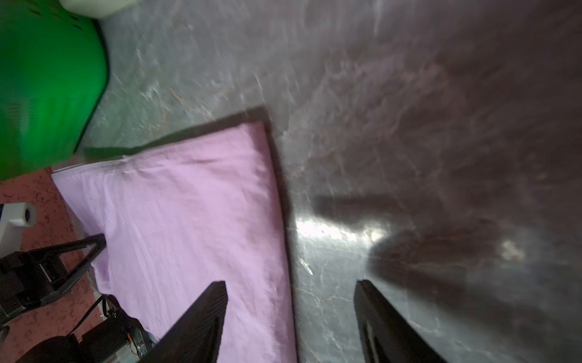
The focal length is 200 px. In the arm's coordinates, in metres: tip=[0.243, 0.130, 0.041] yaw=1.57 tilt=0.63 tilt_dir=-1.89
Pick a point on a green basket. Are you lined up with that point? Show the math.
Green basket: at (53, 61)
Where the gripper would land if it went straight down: (319, 258)
Offset right in the image ≈ -0.226 m
Offset up in the image ≈ 0.116 m
Image right, in the arm's axes = (cos(yaw), sin(yaw)) = (cos(1.57), sin(1.57)) = (0.001, 1.000)
Image up, in the arm's axes = (-sin(yaw), cos(yaw)) = (-1.000, 0.001)
Move = offset right × image right + offset up × image up = -0.226 × (0.001, 1.000) + 0.116 × (-1.000, 0.001) = (-0.116, -0.226) m
New position = tip + move = (0.243, 0.130) + (-0.116, -0.226) = (0.127, -0.096) m
Length of the move = √((-0.116)² + (-0.226)²) = 0.254 m
Lined up (within 0.02 m)? 0.254 ≥ 0.02, so no
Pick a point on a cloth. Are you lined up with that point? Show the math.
Cloth: at (182, 207)
Where the gripper would land if it went straight down: (319, 258)
Offset right in the image ≈ -0.122 m
Offset up in the image ≈ 0.005 m
Image right, in the arm's axes = (cos(yaw), sin(yaw)) = (cos(1.57), sin(1.57)) = (0.001, 1.000)
Image up, in the arm's axes = (-sin(yaw), cos(yaw)) = (-1.000, 0.001)
Move = offset right × image right + offset up × image up = -0.122 × (0.001, 1.000) + 0.005 × (-1.000, 0.001) = (-0.005, -0.122) m
New position = tip + move = (0.243, 0.130) + (-0.005, -0.122) = (0.238, 0.008) m
Length of the move = √((-0.005)² + (-0.122)²) = 0.122 m
Lined up (within 0.02 m)? 0.122 ≥ 0.02, so no
